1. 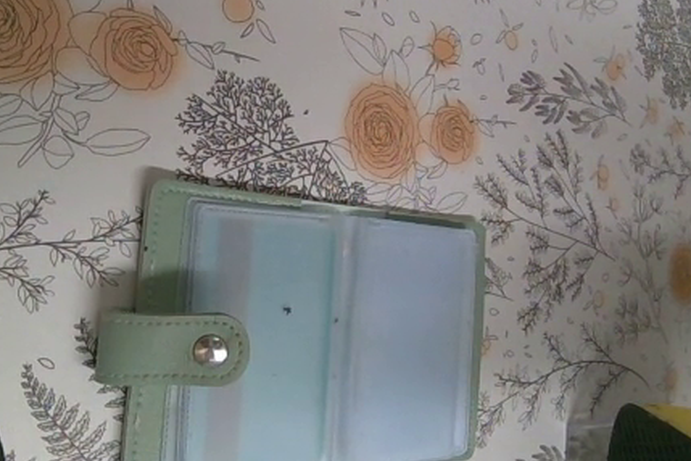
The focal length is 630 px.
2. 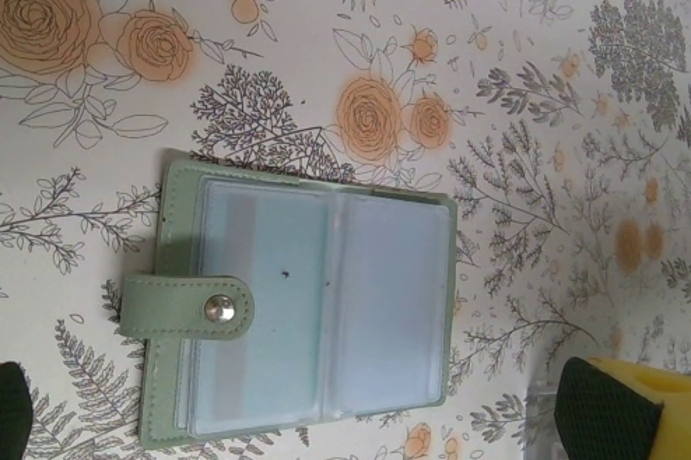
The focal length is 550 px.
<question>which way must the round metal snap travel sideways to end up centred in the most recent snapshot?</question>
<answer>right</answer>
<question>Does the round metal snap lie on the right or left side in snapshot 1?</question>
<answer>left</answer>
